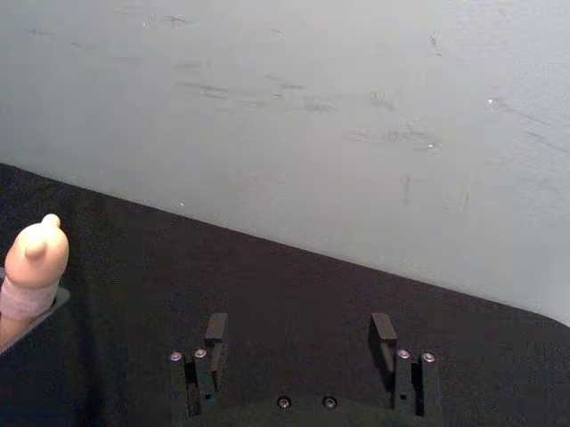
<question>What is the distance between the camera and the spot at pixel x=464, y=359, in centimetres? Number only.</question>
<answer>32.1</answer>
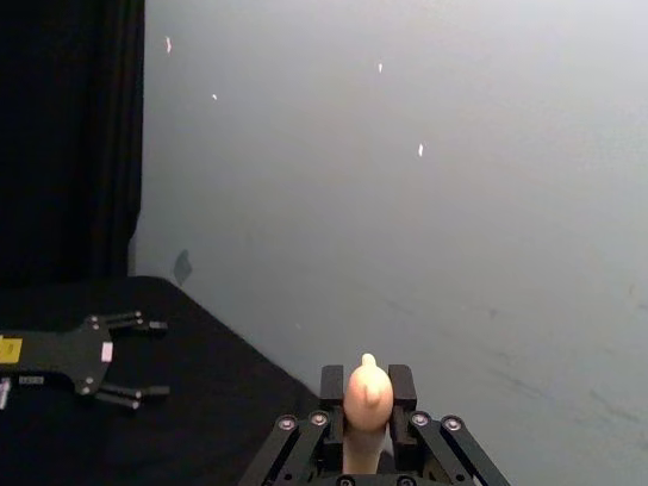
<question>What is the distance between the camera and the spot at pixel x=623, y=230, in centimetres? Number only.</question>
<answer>37.9</answer>
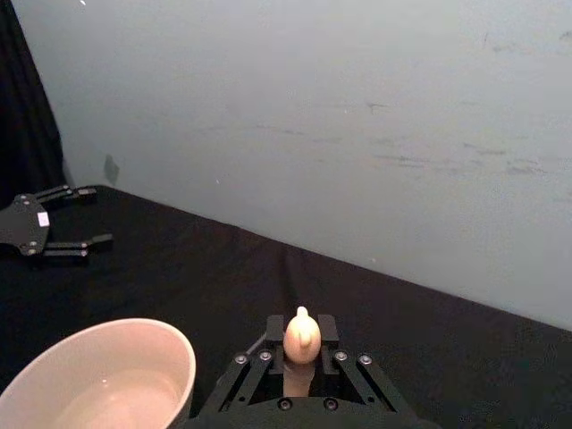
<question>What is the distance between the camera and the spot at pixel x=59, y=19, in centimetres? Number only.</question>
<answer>68.7</answer>
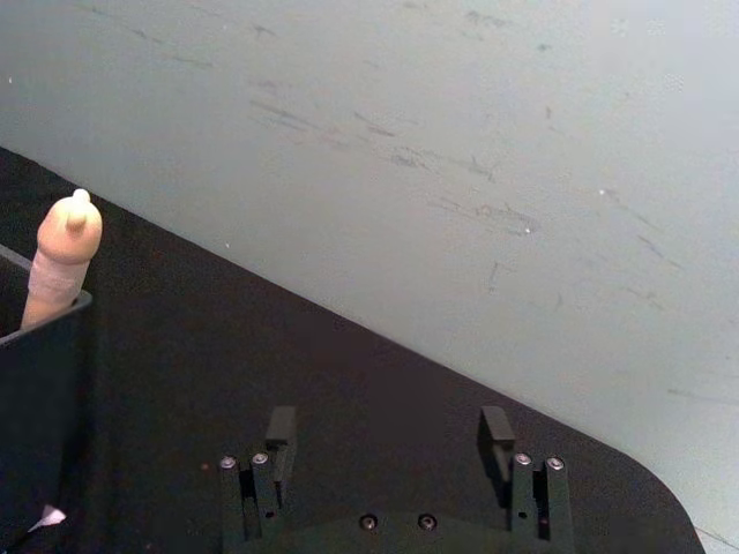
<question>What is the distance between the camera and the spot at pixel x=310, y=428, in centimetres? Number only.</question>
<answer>32.8</answer>
